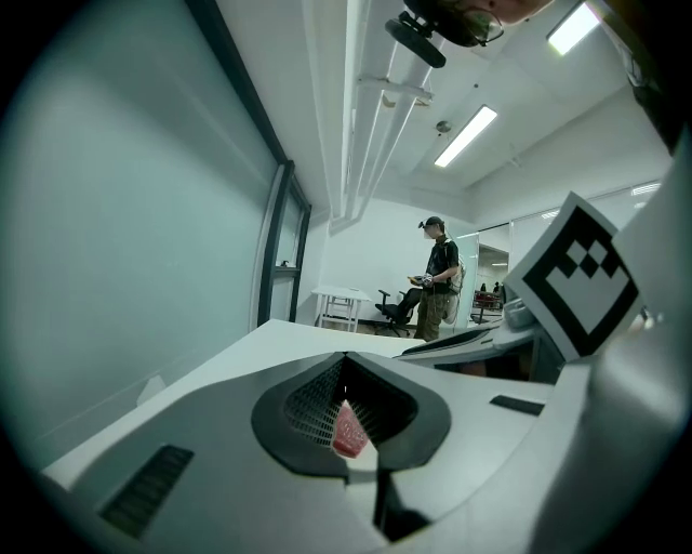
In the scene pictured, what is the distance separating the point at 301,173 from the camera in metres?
1.289

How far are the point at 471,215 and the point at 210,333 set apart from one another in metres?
4.750

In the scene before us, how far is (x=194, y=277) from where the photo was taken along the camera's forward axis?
1.796 feet

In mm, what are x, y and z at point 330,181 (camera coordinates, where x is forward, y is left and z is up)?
(1714, 160, 1039)

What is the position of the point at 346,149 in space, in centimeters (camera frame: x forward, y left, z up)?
(133.6, -2.0, 116.3)

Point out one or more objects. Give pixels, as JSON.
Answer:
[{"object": "meat", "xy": [348, 432]}]

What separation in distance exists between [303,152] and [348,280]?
2.380m

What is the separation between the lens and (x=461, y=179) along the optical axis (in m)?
2.886

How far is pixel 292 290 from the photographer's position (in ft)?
6.960

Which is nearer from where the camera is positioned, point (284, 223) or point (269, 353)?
point (269, 353)

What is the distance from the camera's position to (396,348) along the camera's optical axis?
0.515m

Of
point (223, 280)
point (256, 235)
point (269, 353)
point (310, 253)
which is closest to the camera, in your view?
point (269, 353)

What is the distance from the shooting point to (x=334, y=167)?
1.449m

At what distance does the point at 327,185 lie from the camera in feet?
4.824

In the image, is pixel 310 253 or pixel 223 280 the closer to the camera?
pixel 223 280

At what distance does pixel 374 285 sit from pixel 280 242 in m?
2.093

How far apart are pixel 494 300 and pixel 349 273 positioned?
356.3cm

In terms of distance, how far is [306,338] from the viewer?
483mm
